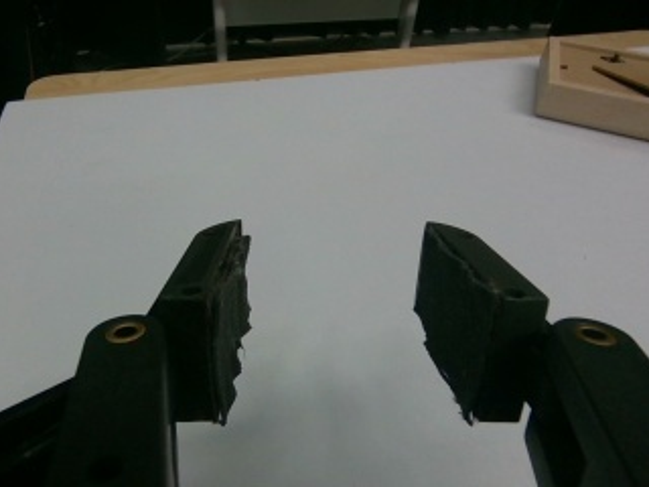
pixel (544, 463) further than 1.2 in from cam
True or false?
True

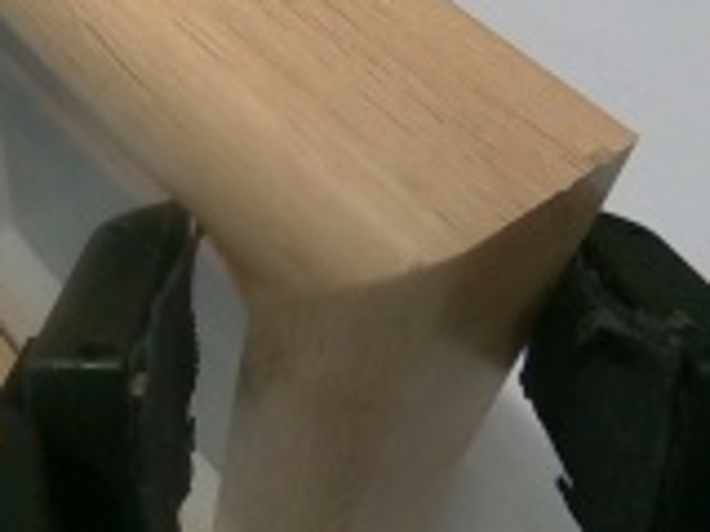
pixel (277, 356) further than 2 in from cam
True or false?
True

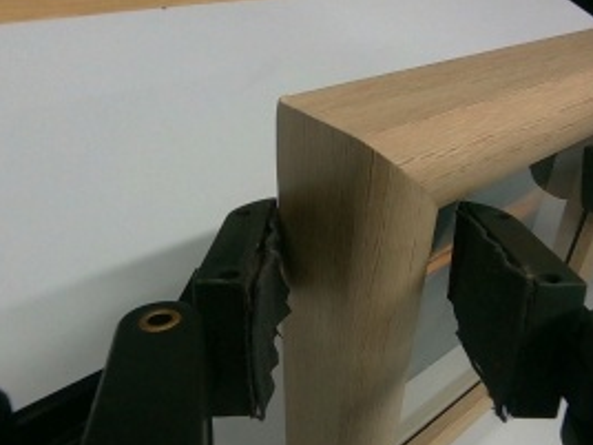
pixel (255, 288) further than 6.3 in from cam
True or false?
False

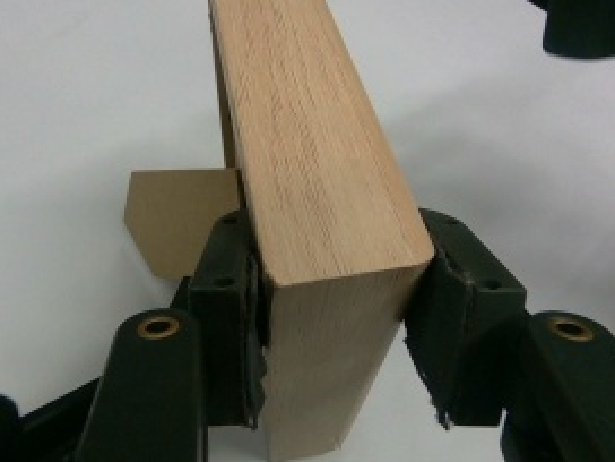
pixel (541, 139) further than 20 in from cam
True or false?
False

